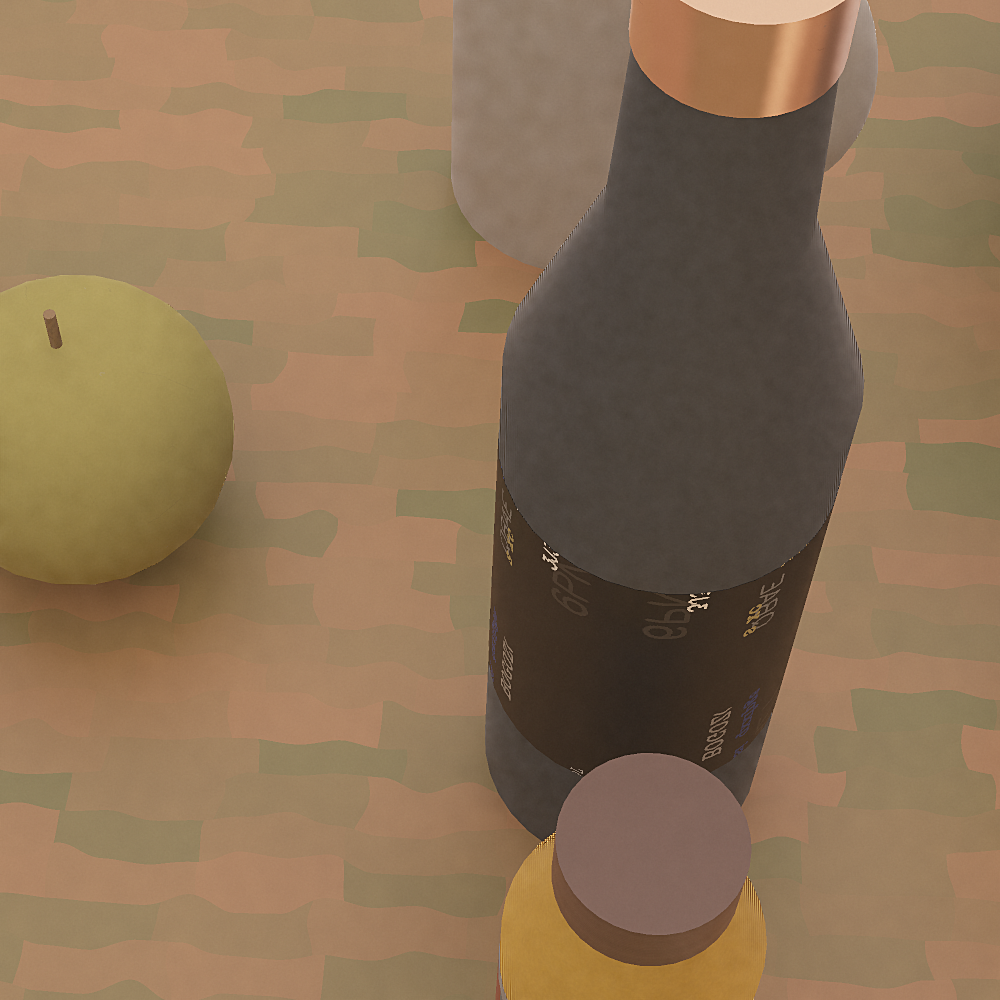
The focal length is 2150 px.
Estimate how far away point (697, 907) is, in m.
0.322
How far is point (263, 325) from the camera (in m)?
0.530
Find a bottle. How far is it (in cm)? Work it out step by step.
Location: (674, 414)
Edges: (500, 411), (855, 427)
Span in the image = √((855 − 500)² + (427 − 411)²) = 355 px
True span ≈ 5.8 cm
Depth = focal length × true span / span in the image = 2150 × 5.8 / 355 = 35.1 cm
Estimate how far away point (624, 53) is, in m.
0.477
